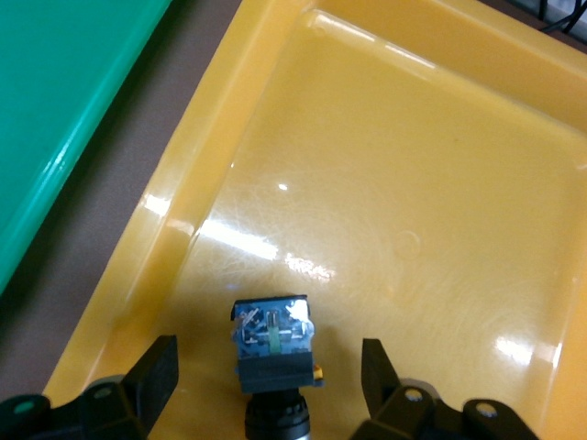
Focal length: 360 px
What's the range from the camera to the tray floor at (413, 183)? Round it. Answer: 21 cm
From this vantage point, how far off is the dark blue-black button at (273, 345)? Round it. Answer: 16 cm
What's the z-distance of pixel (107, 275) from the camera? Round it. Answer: 15 cm
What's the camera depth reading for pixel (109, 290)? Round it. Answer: 15 cm
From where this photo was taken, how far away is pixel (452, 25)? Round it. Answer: 19 cm
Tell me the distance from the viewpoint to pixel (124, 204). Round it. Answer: 18 cm
